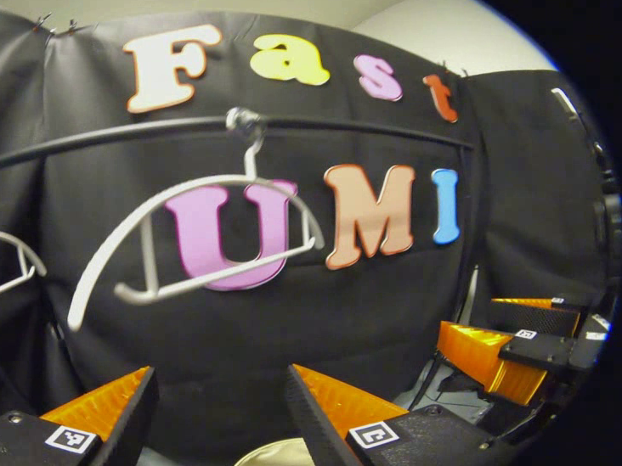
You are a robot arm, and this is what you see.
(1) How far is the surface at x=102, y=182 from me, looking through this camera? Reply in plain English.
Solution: I'd say 475 millimetres.
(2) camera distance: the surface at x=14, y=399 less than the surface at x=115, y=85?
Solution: yep
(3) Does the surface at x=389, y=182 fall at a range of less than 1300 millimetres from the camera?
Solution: yep
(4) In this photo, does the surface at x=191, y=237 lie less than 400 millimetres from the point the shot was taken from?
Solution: nope
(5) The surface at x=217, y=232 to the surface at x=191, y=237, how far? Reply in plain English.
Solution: Roughly 62 millimetres.
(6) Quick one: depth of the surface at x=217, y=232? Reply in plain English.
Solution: Its depth is about 606 millimetres.
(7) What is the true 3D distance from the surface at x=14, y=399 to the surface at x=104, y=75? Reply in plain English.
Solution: It's about 925 millimetres.
